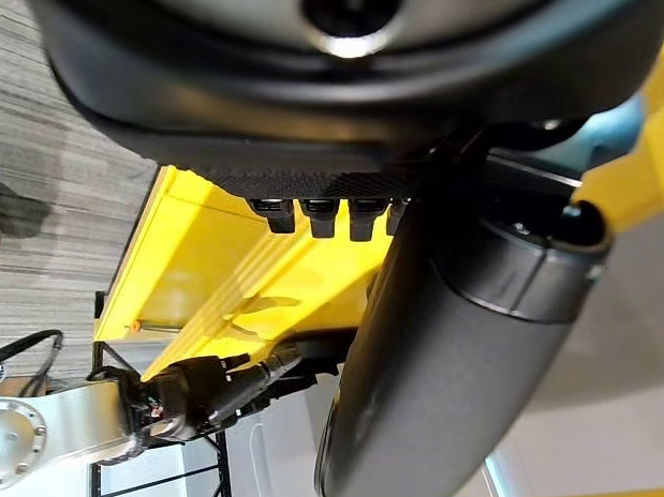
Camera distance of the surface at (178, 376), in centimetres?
34.8 centimeters.
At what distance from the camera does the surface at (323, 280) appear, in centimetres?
35.6 centimeters.
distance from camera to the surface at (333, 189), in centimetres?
8.5 centimeters.
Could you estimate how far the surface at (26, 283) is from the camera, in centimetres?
107.4 centimeters.
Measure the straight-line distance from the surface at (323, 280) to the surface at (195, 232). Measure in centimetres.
54.7 centimeters.
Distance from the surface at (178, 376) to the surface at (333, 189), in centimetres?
34.5 centimeters.
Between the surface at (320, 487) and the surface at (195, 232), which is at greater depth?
The surface at (195, 232).
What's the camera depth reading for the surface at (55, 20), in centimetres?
4.4 centimeters.
